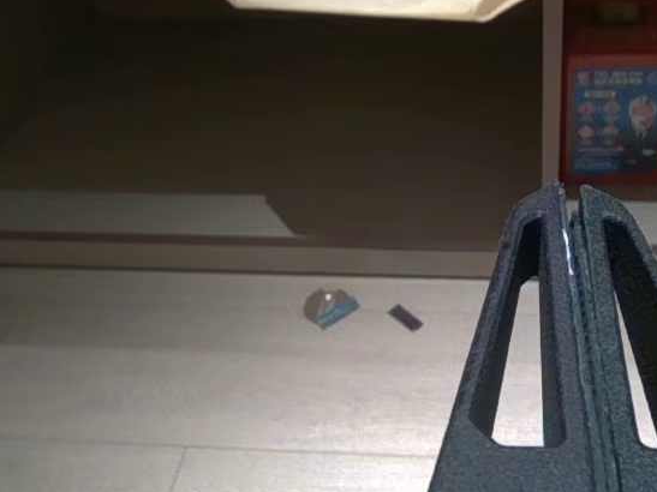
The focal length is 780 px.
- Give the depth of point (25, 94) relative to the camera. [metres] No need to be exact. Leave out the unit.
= 1.27
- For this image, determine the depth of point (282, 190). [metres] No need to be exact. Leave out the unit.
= 1.06
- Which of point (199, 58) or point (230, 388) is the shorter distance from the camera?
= point (230, 388)
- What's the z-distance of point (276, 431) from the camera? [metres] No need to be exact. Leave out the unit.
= 0.90
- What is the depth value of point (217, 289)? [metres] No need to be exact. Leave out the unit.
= 1.06
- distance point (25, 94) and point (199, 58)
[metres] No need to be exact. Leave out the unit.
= 0.25
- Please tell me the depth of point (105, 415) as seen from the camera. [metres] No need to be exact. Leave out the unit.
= 0.96
